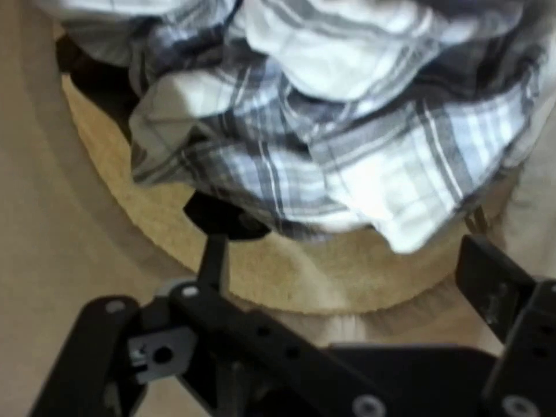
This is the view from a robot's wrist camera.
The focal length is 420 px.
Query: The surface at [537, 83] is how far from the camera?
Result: 20.6cm or so.
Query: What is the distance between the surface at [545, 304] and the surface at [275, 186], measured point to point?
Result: Best guess: 17.4cm.
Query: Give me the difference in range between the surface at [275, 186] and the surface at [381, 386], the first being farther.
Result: The gap is 18.4cm.
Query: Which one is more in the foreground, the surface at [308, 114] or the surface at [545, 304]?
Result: I'd say the surface at [545, 304].
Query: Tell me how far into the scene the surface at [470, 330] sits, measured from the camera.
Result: Roughly 32.1cm.
